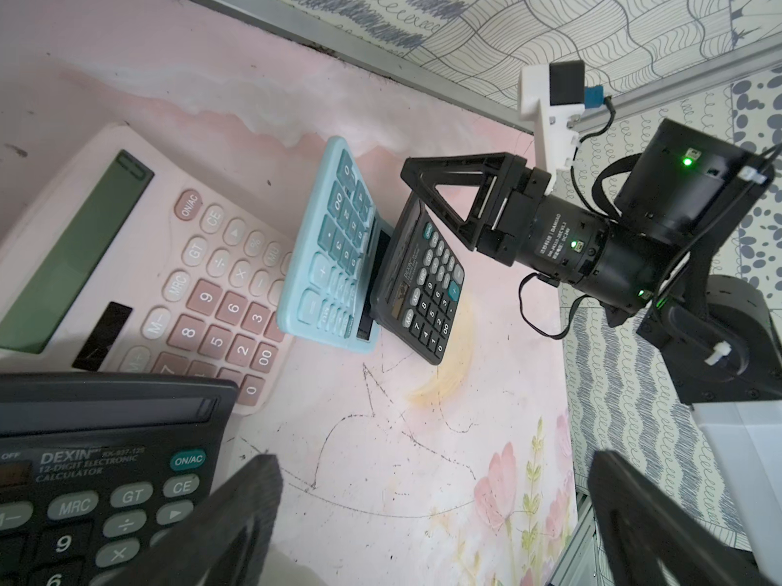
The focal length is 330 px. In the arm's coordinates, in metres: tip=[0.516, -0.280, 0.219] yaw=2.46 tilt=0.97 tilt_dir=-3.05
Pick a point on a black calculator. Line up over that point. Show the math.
Black calculator: at (420, 279)
Going straight down, the gripper lands at: (240, 396)
Error right in the picture ≈ 0.144 m
Error up in the picture ≈ 0.087 m
Picture right, in the arm's axes = (cos(yaw), sin(yaw)) = (cos(2.46), sin(2.46)) = (-0.777, 0.630)
Picture up, in the arm's axes = (-sin(yaw), cos(yaw)) = (-0.630, -0.777)
Move = error right * picture right + error up * picture up = 0.144 * (-0.777, 0.630) + 0.087 * (-0.630, -0.777) = (-0.167, 0.023) m
Goal = tip + move = (0.516, -0.280) + (-0.167, 0.023) = (0.349, -0.257) m
Length of the move = sqrt((-0.167)^2 + 0.023^2) = 0.169 m
Lined up before moving (within 0.02 m)? 0.169 >= 0.02, so no
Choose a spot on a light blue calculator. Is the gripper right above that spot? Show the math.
Light blue calculator: at (345, 235)
Going straight down, the gripper lands at: (240, 396)
Error right in the picture ≈ 0.043 m
Error up in the picture ≈ 0.102 m
Picture right, in the arm's axes = (cos(yaw), sin(yaw)) = (cos(2.46), sin(2.46)) = (-0.777, 0.630)
Picture up, in the arm's axes = (-sin(yaw), cos(yaw)) = (-0.630, -0.777)
Move = error right * picture right + error up * picture up = 0.043 * (-0.777, 0.630) + 0.102 * (-0.630, -0.777) = (-0.098, -0.052) m
Goal = tip + move = (0.516, -0.280) + (-0.098, -0.052) = (0.418, -0.332) m
Length of the move = sqrt((-0.098)^2 + (-0.052)^2) = 0.111 m
Lined up (within 0.02 m)? 0.111 >= 0.02, so no
